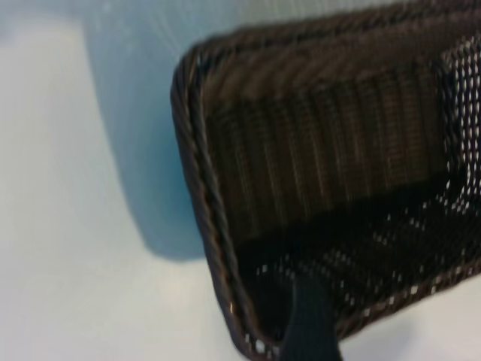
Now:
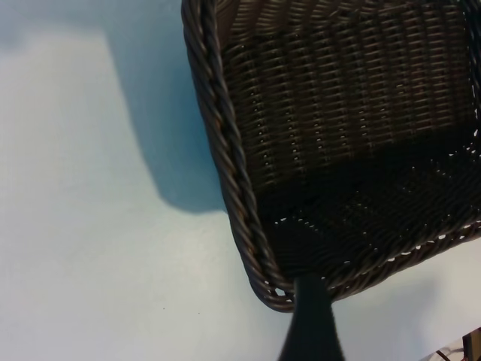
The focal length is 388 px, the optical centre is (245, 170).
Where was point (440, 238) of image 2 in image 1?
[412, 292]
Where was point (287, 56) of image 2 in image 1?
[269, 119]
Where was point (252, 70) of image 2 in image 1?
[236, 132]
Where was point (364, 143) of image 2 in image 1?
[342, 196]
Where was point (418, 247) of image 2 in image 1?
[391, 300]
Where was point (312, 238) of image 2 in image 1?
[292, 291]
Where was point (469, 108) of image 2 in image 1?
[441, 162]
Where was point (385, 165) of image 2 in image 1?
[363, 216]
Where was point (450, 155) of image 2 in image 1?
[424, 204]
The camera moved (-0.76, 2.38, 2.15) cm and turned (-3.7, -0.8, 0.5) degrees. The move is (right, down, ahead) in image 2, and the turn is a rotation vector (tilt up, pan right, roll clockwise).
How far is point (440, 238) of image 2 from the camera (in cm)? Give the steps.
In image 1: (412, 292)
Lens distortion: small
With the camera's turn undone = (412, 292) rotated by (3.7, 0.8, -0.5) degrees = (416, 264)
Disparity in y = 264 - 238 = 26 px
Pixels from centre = 264 - 170 = 94 px
Depth = (focal length * move down - pixels from centre * move ahead) / disparity = (388 * 2.38 - 94 * 2.15) / 26 = (923.44 - 202.1) / 26 = 721.34 / 26 = 27.7 cm
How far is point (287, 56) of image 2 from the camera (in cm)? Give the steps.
In image 1: (269, 119)
Lens distortion: small
With the camera's turn undone = (269, 119) rotated by (3.7, 0.8, -0.5) degrees = (274, 93)
Disparity in y = 93 - 56 = 37 px
Pixels from centre = 93 - 170 = -77 px
Depth = (focal length * move down - pixels from centre * move ahead) / disparity = (388 * 2.38 - (-77) * 2.15) / 37 = (923.44 - (-165.55)) / 37 = 1088.99 / 37 = 29.4 cm
